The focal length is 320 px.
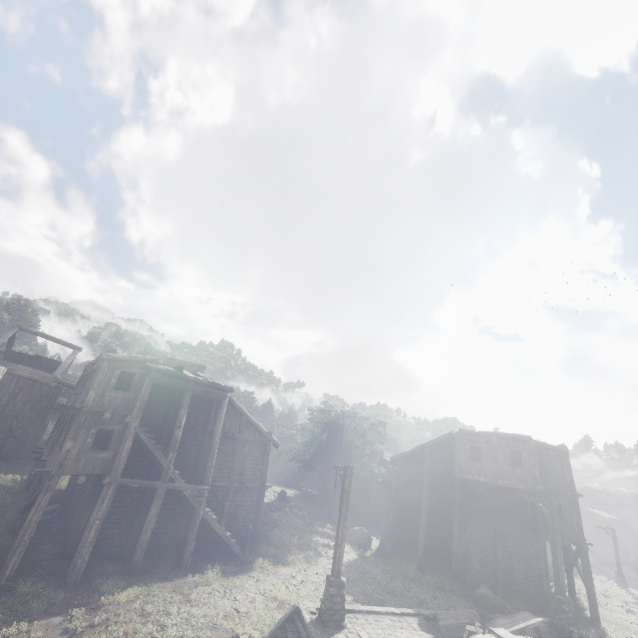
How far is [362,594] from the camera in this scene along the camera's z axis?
1695 cm

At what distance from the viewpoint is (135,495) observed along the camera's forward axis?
17.2 meters

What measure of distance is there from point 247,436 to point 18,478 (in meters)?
14.4

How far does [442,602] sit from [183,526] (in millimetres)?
15046

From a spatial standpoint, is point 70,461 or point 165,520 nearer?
point 70,461

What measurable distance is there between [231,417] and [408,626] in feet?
47.6

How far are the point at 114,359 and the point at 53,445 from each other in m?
5.50

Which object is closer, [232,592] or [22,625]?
[22,625]

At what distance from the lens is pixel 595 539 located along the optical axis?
45875 millimetres

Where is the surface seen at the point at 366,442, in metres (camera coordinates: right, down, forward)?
(4.96, 12.89, 33.41)

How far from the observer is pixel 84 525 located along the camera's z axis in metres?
15.6

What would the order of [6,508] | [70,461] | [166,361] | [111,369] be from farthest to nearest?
[166,361] → [6,508] → [111,369] → [70,461]

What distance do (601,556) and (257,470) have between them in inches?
2135

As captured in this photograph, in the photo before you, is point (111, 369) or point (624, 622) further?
point (624, 622)

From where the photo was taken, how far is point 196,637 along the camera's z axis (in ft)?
36.8

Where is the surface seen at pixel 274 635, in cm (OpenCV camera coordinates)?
(-149, 1064, 1072)

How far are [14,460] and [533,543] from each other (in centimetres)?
3557

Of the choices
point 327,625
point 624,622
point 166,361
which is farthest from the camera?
point 166,361

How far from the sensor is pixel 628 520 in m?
50.2

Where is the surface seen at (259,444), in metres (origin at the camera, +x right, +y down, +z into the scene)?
(-4.22, 8.89, 22.67)

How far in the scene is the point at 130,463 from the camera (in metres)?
17.4

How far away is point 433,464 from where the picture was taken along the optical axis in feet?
80.0

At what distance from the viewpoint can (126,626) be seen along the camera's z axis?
11.0m
